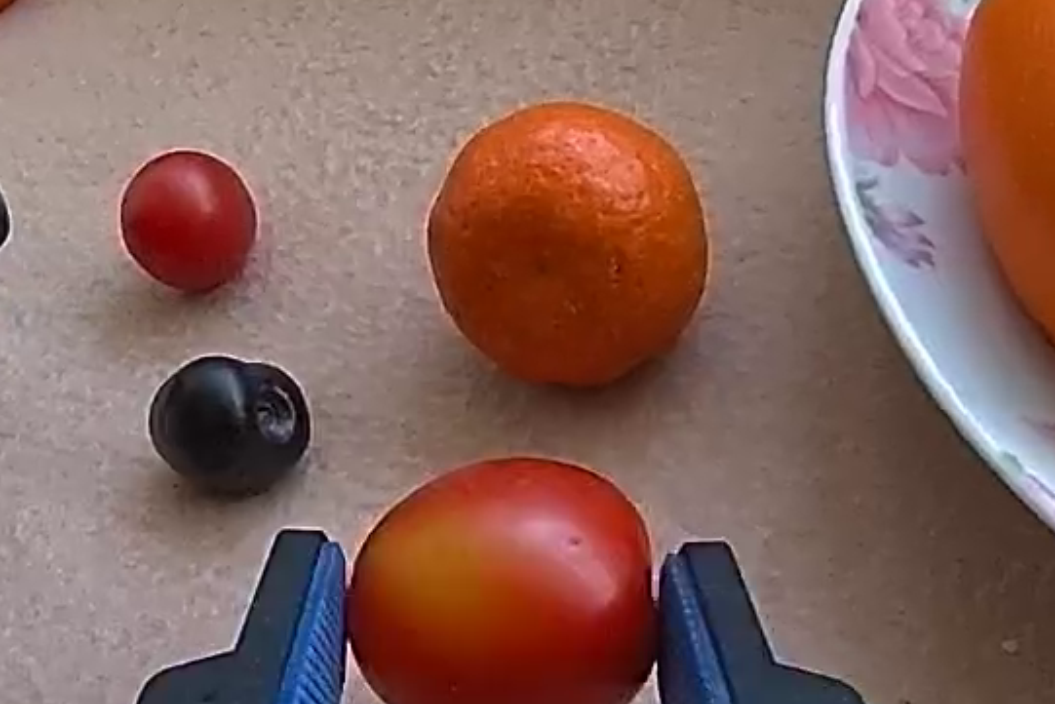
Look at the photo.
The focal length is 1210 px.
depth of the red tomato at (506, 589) 11 cm
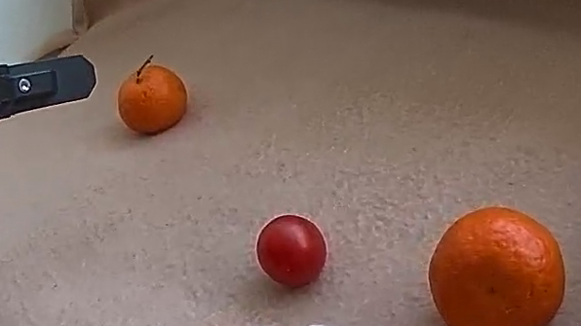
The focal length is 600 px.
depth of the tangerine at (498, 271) 16 cm
